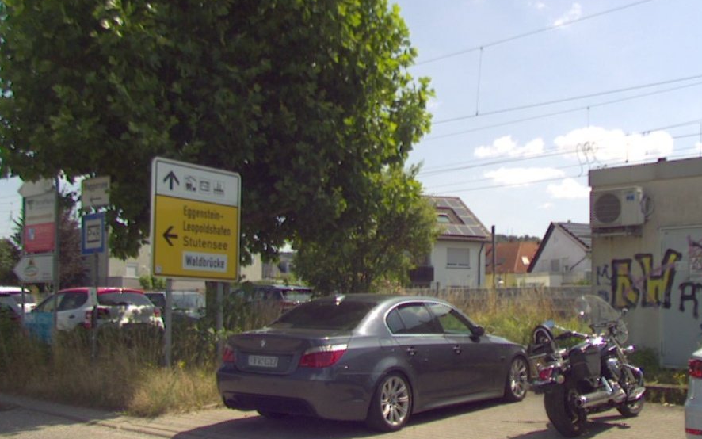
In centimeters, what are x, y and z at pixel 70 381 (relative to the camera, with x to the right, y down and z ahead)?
(-386, 216, 1083)

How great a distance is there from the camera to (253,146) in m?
11.8

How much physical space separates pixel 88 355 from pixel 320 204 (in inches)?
169

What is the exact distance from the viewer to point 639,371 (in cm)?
848

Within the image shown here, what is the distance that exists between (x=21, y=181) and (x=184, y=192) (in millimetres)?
2866

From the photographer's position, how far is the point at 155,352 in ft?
35.6

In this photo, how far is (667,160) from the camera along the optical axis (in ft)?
41.3

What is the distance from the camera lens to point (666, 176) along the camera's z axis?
1259 cm

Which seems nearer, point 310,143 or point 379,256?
point 310,143

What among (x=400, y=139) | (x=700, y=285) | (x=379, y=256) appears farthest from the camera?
(x=379, y=256)

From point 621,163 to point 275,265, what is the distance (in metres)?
7.29

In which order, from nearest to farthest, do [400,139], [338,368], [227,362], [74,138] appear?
[338,368] < [227,362] < [74,138] < [400,139]

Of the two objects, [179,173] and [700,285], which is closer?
[179,173]

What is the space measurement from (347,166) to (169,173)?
131 inches

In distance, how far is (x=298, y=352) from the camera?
753cm

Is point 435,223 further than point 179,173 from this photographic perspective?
Yes

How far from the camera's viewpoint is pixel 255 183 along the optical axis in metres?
14.0

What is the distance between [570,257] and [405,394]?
2423 inches

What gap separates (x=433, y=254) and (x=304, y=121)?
731 centimetres

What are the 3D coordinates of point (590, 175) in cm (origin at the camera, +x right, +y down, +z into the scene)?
(410, -72, 1351)

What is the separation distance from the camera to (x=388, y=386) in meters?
8.00

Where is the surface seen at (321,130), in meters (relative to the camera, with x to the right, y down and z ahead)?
(-0.43, -1.28, 11.90)

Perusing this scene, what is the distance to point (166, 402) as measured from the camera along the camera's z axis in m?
9.27
